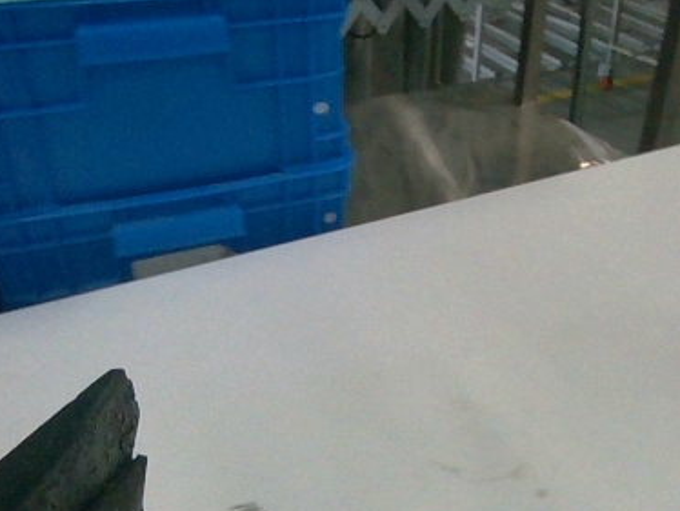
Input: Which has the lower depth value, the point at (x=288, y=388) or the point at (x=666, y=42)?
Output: the point at (x=288, y=388)
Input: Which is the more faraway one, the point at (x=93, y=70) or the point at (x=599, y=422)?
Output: the point at (x=93, y=70)
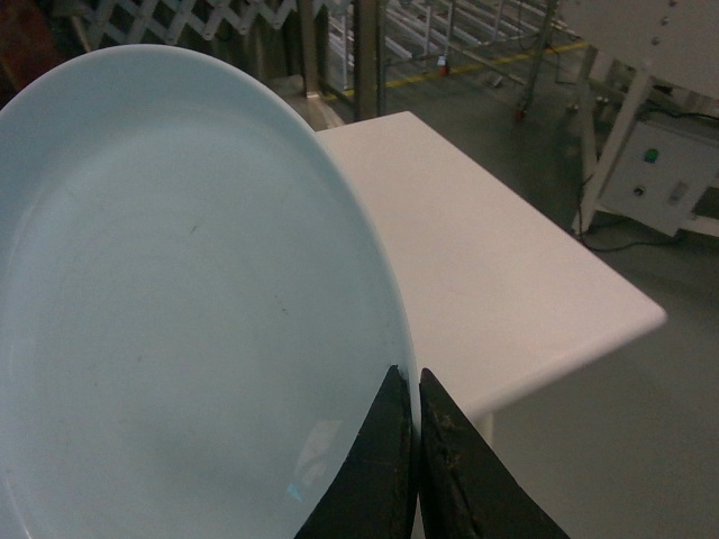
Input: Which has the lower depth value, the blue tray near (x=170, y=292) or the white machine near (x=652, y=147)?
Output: the blue tray
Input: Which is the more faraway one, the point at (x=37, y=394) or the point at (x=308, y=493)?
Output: the point at (x=37, y=394)
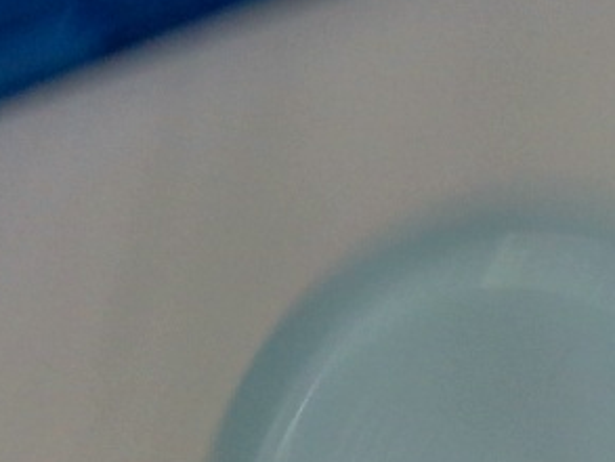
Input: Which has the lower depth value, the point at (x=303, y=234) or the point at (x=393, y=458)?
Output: the point at (x=393, y=458)
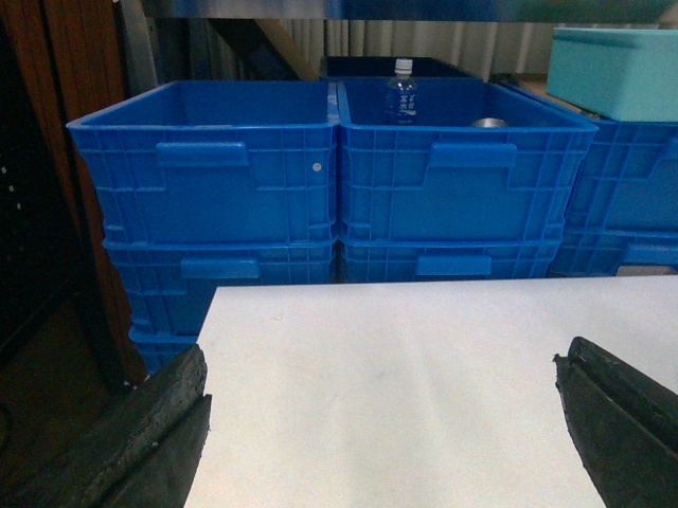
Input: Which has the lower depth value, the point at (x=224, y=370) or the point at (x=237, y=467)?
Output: the point at (x=237, y=467)
